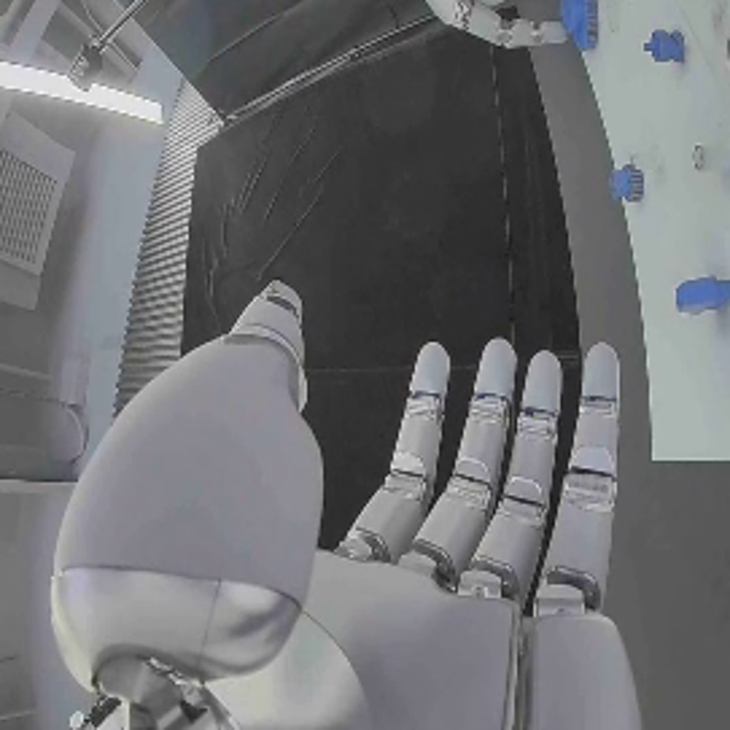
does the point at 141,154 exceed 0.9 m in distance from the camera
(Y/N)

Y.

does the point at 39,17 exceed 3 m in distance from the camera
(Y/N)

N.

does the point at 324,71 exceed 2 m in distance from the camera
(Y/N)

N.

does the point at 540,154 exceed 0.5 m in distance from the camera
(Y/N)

Y.

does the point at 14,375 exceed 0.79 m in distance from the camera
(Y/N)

Y.

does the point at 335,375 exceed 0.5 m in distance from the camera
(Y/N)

Y.

